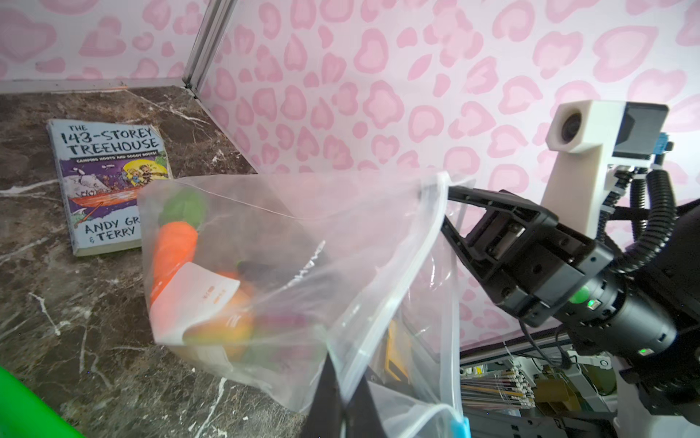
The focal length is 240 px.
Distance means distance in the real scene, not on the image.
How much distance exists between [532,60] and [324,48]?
380 millimetres

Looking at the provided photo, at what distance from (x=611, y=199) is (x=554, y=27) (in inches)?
14.79

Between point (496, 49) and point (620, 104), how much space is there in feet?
1.16

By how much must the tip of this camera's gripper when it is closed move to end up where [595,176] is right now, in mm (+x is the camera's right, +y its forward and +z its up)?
(169, 66, 76)

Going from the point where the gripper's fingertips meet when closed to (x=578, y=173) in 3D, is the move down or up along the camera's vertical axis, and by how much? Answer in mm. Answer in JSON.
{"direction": "up", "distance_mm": 81}

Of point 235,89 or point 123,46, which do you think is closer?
point 123,46

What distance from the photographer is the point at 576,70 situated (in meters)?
0.40

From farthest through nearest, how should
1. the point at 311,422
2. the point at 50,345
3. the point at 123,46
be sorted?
the point at 123,46 → the point at 50,345 → the point at 311,422

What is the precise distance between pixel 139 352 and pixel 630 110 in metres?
0.52

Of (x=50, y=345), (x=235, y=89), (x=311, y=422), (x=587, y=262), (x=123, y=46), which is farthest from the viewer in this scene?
(x=235, y=89)

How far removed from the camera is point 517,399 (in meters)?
0.60

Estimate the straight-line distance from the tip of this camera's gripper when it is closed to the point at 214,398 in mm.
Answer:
355

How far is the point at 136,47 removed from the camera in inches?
18.60

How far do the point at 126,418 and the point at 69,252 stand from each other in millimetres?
204

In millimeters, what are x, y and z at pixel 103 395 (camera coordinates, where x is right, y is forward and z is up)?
(-268, 276, -187)

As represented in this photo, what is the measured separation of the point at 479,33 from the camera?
0.42 m

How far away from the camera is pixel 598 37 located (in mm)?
375

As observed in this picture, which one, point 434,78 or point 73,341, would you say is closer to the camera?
point 73,341

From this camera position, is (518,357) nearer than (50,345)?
No

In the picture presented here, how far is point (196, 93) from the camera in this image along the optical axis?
644mm

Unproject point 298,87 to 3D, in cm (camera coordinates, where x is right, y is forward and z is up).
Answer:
(-9.8, 56.5, 28.3)

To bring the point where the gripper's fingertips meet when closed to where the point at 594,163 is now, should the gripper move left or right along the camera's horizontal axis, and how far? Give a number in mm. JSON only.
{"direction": "right", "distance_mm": 168}

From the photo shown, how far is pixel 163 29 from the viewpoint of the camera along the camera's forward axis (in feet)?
1.59

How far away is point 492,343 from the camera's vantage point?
658mm

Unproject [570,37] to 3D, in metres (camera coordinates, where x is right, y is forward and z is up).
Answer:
(0.363, 0.385, 0.266)

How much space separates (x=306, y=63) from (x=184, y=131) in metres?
0.30

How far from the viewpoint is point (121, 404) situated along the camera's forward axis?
282mm
